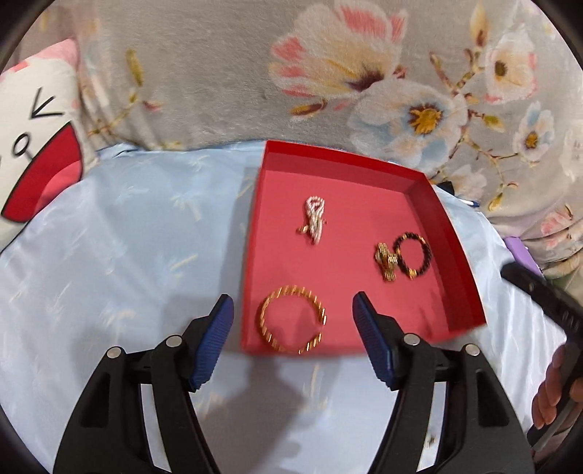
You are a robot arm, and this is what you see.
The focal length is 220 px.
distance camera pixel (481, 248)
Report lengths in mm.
Maybe 302 millimeters.
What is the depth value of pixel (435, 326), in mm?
201 millimeters from the camera.
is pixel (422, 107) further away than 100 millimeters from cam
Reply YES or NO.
YES
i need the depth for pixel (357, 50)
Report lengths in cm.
Close to 21.7 centimeters.
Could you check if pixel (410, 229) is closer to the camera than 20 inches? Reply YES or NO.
YES
